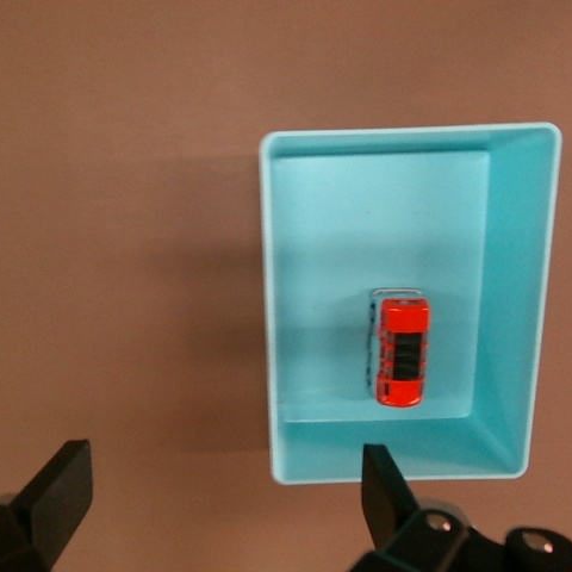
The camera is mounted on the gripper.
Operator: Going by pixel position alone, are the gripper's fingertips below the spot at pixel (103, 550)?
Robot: No.
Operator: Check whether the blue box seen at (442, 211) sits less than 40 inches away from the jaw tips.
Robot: Yes.
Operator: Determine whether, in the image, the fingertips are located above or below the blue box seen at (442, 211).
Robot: Below.
